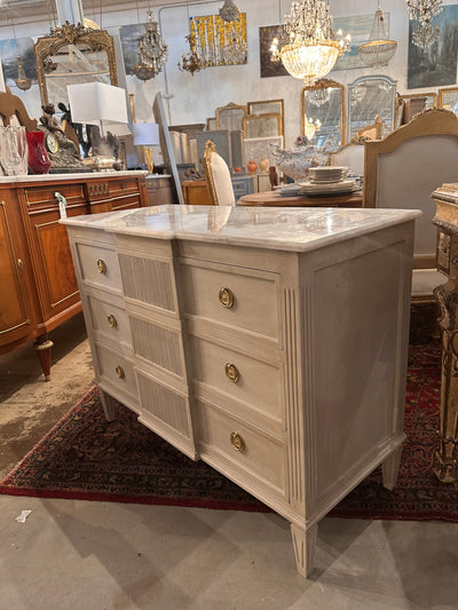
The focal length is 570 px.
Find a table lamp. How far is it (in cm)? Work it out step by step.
Pixel: (97, 107)
Endpoints: (78, 85), (115, 131)
Apparent span = sqrt((115 - 78)**2 + (131 - 85)**2) = 59 px
Actual span ~ 43.8 cm
Distance = focal length * actual span / apparent span = 570 * 43.8 / 59 = 423.2 cm
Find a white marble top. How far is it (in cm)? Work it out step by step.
Pixel: (246, 226)
Endpoints: (64, 222), (418, 215)
Apparent span = sqrt((418 - 64)**2 + (222 - 215)**2) = 354 px
Actual span ~ 128.9 cm
Distance = focal length * actual span / apparent span = 570 * 128.9 / 354 = 207.6 cm
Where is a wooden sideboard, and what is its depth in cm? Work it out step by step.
Pixel: (255, 340)
Endpoints: (66, 220), (403, 436)
Apparent span = sqrt((403 - 66)**2 + (436 - 220)**2) = 400 px
Actual span ~ 144.6 cm
Distance = focal length * actual span / apparent span = 570 * 144.6 / 400 = 206.1 cm
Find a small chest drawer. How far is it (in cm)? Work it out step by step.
Pixel: (233, 296)
Endpoints: (183, 279), (278, 314)
Apparent span = sqrt((278 - 183)**2 + (314 - 279)**2) = 101 px
Actual span ~ 34.9 cm
Distance = focal length * actual span / apparent span = 570 * 34.9 / 101 = 197.0 cm
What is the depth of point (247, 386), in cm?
202.1
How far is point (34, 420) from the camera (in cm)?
304.3
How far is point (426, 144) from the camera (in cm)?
291.4
